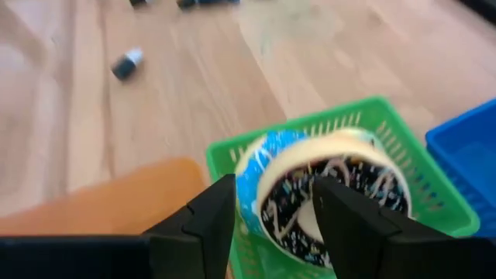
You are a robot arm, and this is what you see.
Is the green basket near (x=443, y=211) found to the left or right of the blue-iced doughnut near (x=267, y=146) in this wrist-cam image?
right
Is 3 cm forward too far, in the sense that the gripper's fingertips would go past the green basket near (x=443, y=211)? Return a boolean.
False
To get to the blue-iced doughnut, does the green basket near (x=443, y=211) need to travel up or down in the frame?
up
